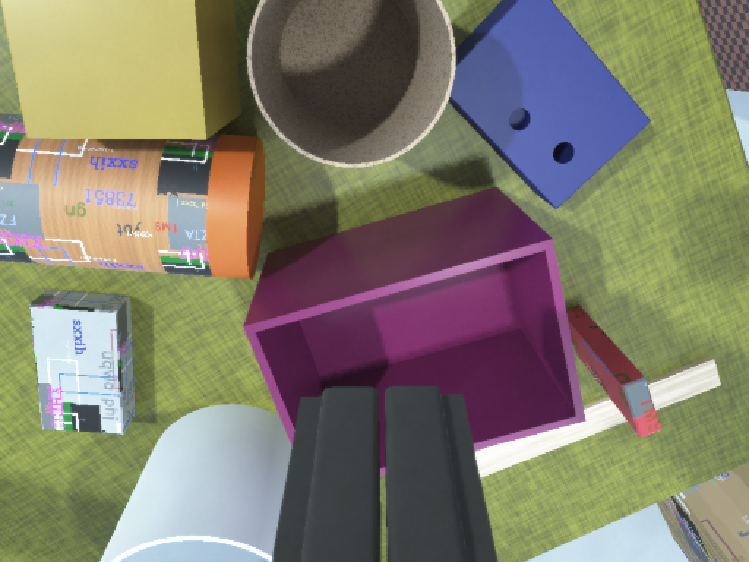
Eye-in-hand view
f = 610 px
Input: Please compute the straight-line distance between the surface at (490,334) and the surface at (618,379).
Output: About 7.6 centimeters.
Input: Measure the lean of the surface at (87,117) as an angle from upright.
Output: About 90 degrees.
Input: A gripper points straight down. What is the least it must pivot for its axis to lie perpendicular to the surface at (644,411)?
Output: About 0 degrees.
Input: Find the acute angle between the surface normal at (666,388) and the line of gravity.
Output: About 0 degrees.
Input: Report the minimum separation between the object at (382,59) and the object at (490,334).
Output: About 4.5 centimeters.
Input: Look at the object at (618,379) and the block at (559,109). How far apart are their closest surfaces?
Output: About 6.5 centimeters.
